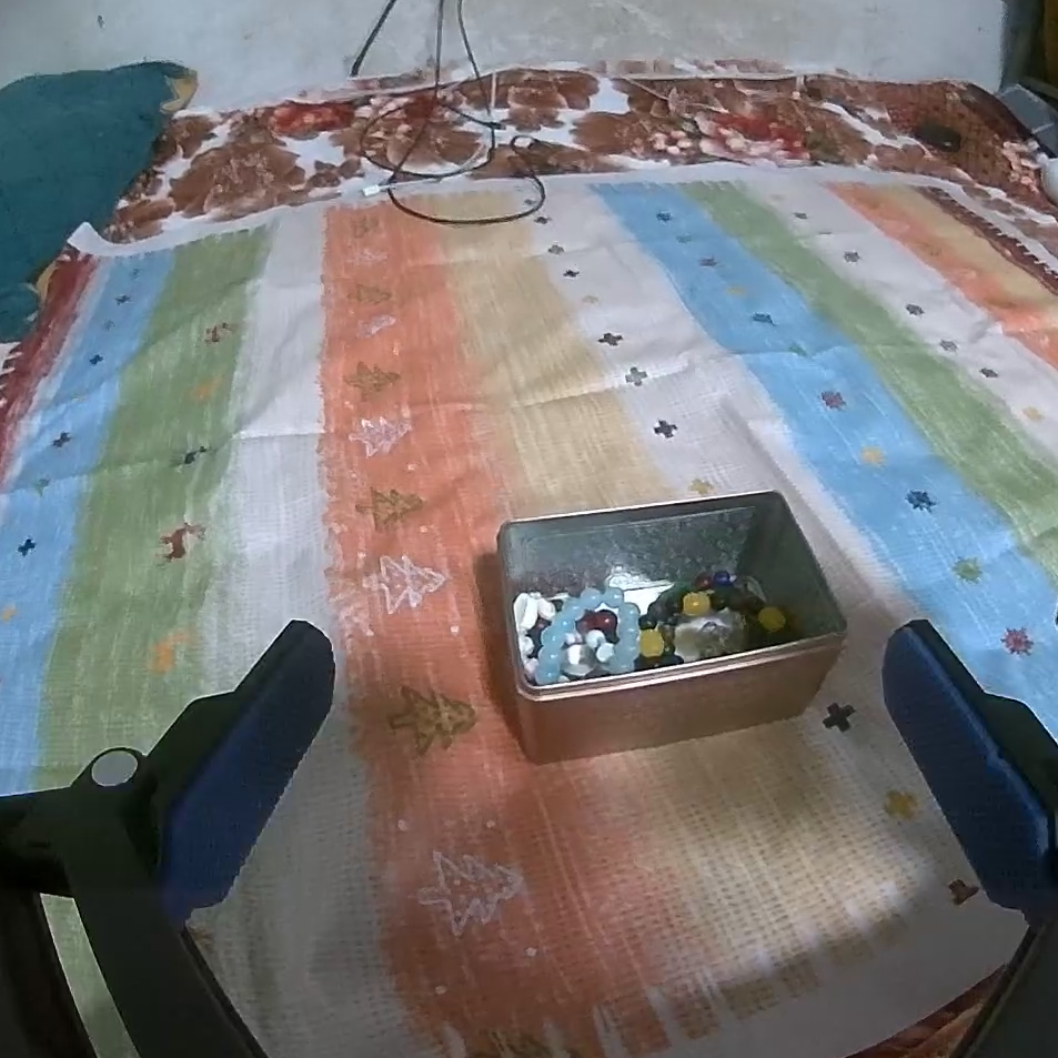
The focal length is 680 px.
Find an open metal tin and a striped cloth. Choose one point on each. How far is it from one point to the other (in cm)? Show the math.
Open metal tin: at (674, 706), depth ≈ 26.9 cm
Striped cloth: at (395, 397), depth ≈ 47.1 cm
Offset in the image plane ≈ 22.8 cm
Depth offset = 47.1 − 26.9 = 20.2 cm
Straight-line distance = √(offset in the image plane² + depth offset²) = √(22.8² + 20.2²) = 30.5 cm
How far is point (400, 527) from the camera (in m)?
0.38
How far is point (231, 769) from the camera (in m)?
0.07
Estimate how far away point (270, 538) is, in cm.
36.1
